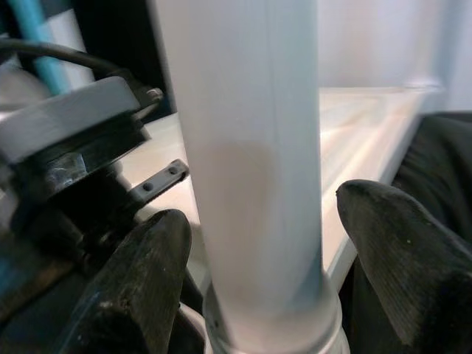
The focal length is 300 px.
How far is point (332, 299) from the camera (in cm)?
10.5
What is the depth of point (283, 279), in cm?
9.3
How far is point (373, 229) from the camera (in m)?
0.076
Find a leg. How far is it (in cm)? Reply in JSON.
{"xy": [243, 148], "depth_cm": 8.0}
